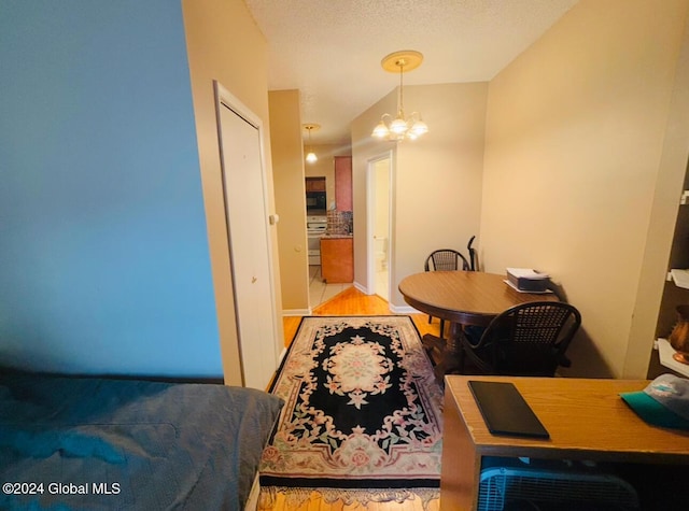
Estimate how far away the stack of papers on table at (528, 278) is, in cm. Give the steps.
Edge pixels: (507, 279), (550, 280)
True size ~ 32.9 cm
Apparent size = sqrt((550 - 507)**2 + (280 - 279)**2) = 43 px
Focal length ~ 270 px
Depth = focal length * true size / apparent size = 270 * 32.9 / 43 = 206.6 cm
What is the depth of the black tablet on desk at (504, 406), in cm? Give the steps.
Edge pixels: (468, 382), (549, 438)
True size ~ 31.0 cm
Apparent size = sqrt((549 - 468)**2 + (438 - 382)**2) = 98 px
Depth = focal length * true size / apparent size = 270 * 31.0 / 98 = 85.4 cm
